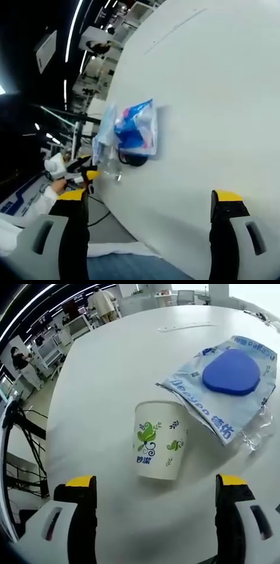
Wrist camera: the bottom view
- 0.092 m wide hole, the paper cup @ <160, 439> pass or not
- yes
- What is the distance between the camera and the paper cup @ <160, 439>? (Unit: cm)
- roughly 11.9 cm
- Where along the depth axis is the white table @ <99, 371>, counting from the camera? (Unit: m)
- roughly 0.293 m
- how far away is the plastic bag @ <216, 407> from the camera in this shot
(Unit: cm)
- roughly 12.0 cm
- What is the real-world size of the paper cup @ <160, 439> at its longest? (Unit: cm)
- roughly 8.0 cm
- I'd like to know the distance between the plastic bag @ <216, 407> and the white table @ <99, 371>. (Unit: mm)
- roughly 306 mm
